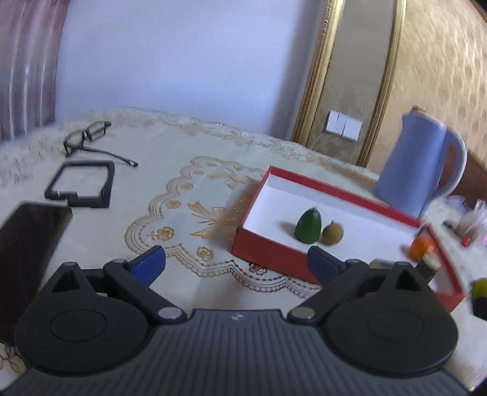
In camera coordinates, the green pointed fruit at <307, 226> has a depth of 243 millimetres.
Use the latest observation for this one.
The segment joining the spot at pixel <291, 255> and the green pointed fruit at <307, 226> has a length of 66 millimetres.
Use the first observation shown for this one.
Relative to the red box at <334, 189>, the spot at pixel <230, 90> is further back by 552 millimetres.
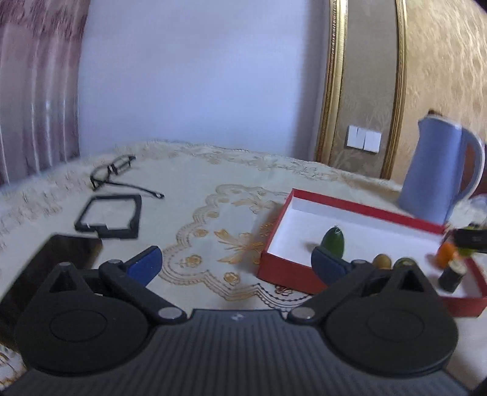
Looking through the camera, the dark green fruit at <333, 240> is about 236 millimetres away.
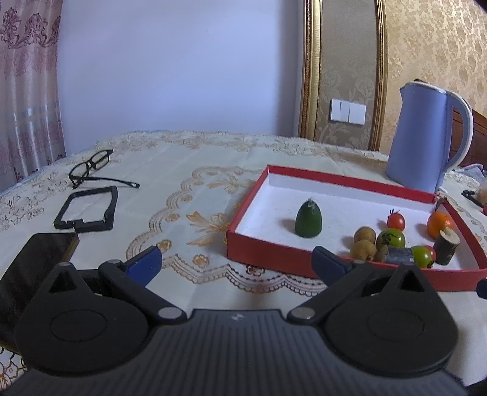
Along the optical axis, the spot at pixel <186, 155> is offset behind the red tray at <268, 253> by 306 millimetres.
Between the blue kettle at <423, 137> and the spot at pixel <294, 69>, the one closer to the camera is the blue kettle at <423, 137>.
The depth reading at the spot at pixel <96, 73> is 824 millimetres.
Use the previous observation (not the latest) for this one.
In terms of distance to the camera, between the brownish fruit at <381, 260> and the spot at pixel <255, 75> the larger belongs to the spot at pixel <255, 75>.
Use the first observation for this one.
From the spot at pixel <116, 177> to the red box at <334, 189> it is 330 millimetres.
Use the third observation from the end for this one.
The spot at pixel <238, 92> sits 896 millimetres from the camera.
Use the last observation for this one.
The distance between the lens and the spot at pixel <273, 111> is 933 millimetres.
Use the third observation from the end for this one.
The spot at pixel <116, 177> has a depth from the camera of 286 millimetres.
